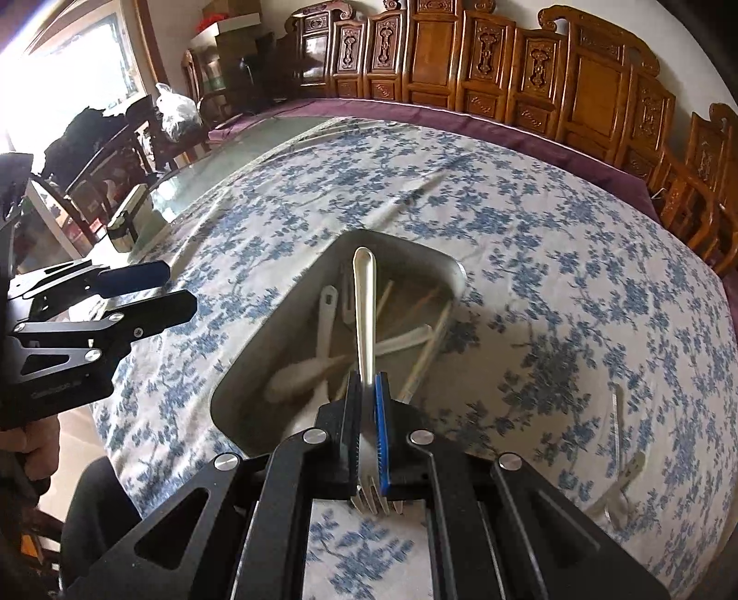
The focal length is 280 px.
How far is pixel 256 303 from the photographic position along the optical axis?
0.948ft

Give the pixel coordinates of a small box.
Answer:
[124, 221]

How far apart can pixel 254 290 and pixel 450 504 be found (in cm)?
29.4

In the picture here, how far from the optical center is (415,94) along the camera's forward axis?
1002mm

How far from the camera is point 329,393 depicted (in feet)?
0.71

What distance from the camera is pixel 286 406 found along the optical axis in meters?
0.22

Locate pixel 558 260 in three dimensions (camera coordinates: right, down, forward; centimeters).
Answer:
(23.3, -6.3, 28.6)

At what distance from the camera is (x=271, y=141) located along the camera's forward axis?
582 millimetres

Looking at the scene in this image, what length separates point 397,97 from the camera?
105.5cm

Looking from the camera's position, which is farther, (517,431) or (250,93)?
(250,93)

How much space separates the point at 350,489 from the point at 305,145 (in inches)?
24.66

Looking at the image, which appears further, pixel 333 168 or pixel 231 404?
pixel 333 168

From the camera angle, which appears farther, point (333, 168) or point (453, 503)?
point (333, 168)

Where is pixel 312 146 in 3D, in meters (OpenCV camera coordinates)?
(-0.116, -0.348, 0.519)

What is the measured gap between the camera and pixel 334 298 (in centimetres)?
26.2

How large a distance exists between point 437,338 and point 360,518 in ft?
0.53

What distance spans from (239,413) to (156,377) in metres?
0.14

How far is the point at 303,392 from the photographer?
0.22 metres
